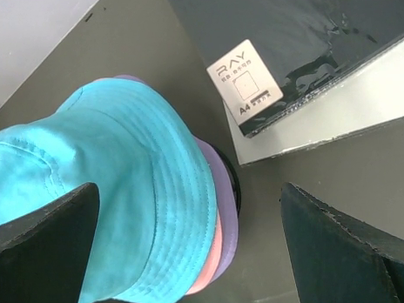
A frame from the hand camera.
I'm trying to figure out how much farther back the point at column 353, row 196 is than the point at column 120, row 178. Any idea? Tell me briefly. It's 8.8 cm farther away.
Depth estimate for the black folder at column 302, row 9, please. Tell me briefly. The camera is 35.5 cm from the black folder at column 302, row 9.
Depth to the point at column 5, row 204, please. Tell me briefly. That's 23.6 cm.
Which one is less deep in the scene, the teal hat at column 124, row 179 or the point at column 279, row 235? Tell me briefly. The teal hat at column 124, row 179 is the nearer one.
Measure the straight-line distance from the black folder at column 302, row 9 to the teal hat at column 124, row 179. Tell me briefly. Roughly 25.6 cm.
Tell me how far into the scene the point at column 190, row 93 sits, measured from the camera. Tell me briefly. It's roughly 46.1 cm from the lens.
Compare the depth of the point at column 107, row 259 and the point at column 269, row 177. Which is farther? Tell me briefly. The point at column 269, row 177.
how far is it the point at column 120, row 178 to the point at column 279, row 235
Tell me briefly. The distance is about 21.2 cm.
